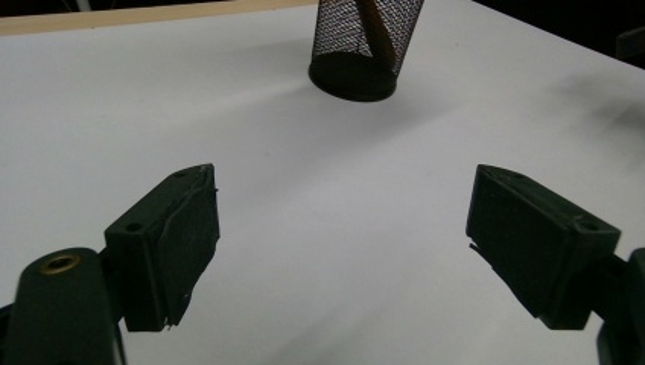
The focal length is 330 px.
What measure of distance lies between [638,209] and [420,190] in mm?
171

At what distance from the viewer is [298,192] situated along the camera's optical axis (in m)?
0.20

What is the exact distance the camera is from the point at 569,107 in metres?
0.35

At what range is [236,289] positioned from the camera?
15.1 centimetres

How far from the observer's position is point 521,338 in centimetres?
15.7

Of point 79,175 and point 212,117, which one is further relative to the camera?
point 212,117

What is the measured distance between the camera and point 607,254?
2.72 inches

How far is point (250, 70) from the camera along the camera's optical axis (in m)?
0.29

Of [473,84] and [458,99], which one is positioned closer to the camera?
[458,99]

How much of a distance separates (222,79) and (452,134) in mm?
197

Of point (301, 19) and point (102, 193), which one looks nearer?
point (102, 193)

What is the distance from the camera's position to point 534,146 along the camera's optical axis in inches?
11.06

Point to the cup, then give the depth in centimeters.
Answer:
(358, 46), 25.7 centimeters

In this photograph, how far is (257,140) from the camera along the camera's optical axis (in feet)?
0.75

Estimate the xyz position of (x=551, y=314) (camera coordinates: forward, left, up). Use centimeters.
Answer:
(7.4, -5.2, -3.0)

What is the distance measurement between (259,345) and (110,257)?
8.8cm

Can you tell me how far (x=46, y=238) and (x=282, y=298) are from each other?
11.4 cm

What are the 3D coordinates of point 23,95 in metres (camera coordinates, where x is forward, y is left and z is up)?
(0.222, 0.202, 0.059)
